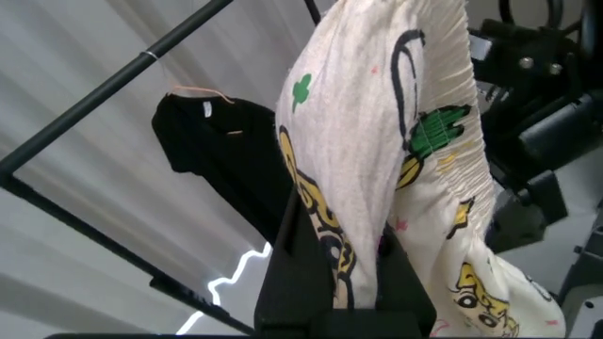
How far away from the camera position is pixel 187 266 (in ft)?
4.761

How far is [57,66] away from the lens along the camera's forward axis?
80.2cm

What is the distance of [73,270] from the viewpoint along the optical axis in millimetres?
1091

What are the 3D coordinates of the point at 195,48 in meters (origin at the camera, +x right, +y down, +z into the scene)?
(-0.359, -0.424, 1.040)

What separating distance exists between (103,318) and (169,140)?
0.970 m

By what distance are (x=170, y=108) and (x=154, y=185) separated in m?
0.610

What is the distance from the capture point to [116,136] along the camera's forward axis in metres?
1.013

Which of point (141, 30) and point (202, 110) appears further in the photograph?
point (141, 30)

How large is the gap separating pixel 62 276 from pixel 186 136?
0.820 meters

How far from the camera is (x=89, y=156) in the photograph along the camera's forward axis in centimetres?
99.2

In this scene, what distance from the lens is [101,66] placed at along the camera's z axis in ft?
2.825

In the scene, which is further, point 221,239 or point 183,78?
point 221,239

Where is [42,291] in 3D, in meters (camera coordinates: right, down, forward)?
(-0.894, 0.414, 1.048)

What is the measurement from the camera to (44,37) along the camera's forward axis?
76.7cm

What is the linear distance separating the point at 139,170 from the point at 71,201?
23.2cm

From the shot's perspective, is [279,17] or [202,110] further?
[279,17]

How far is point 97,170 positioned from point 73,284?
45.1cm

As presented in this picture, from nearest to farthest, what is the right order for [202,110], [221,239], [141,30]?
[202,110], [141,30], [221,239]

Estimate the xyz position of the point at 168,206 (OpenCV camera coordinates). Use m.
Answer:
(-0.548, 0.143, 1.264)

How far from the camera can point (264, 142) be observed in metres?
0.668

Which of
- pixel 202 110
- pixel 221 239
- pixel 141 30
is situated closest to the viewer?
pixel 202 110

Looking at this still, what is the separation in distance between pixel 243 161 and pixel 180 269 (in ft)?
3.116

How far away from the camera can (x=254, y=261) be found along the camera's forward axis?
1591mm
